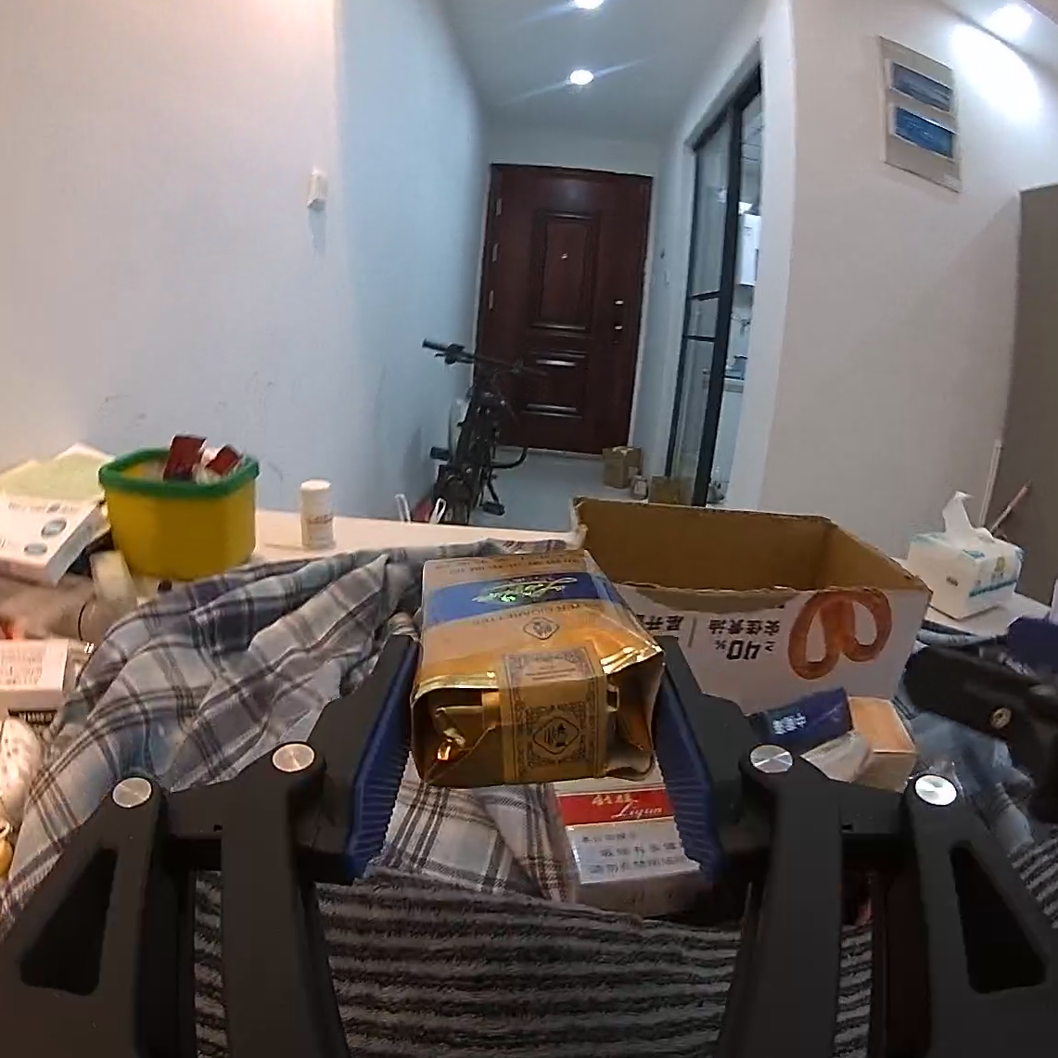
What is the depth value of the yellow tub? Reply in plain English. The yellow tub is at a depth of 381 millimeters.
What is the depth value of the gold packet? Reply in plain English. The gold packet is at a depth of 97 millimeters.
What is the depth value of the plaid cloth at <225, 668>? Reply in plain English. The plaid cloth at <225, 668> is at a depth of 276 millimeters.
